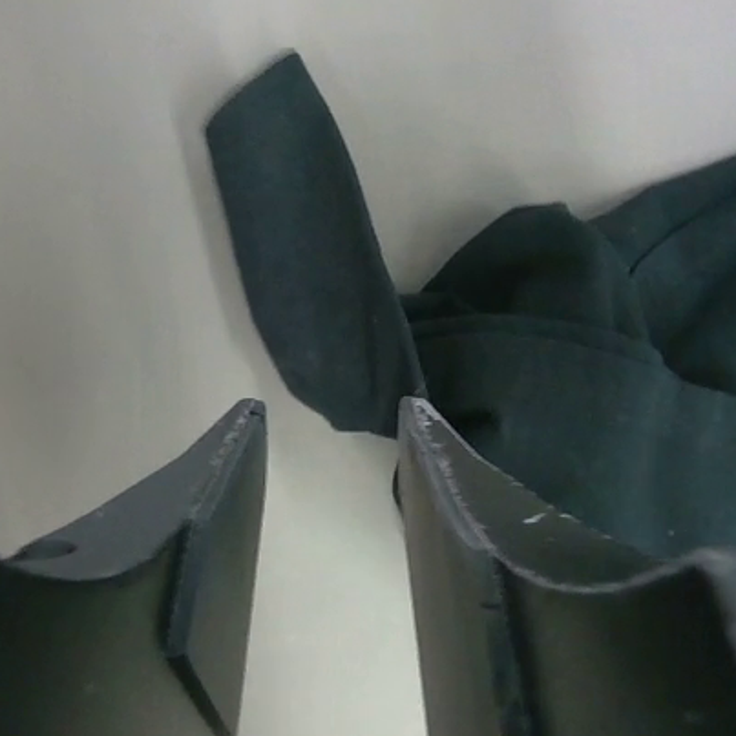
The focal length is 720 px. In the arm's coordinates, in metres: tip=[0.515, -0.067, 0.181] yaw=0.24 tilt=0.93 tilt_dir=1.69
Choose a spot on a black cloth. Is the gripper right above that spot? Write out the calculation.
Black cloth: pixel (727, 307)
Where the gripper would land: (278, 390)
Gap right in the image ≈ 0.198 m
Gap up in the image ≈ 0.035 m
Image right, in the arm's axes = (cos(yaw), sin(yaw)) = (cos(0.24), sin(0.24)) = (0.971, 0.238)
Image up, in the arm's axes = (-sin(yaw), cos(yaw)) = (-0.238, 0.971)
Move = gap right × image right + gap up × image up = 0.198 × (0.971, 0.238) + 0.035 × (-0.238, 0.971) = (0.184, 0.081) m
Target = tip + move = (0.515, -0.067) + (0.184, 0.081) = (0.699, 0.014) m
Length of the move = √(0.184² + 0.081²) = 0.201 m
Lined up (within 0.02 m)? 0.201 ≥ 0.02, so no
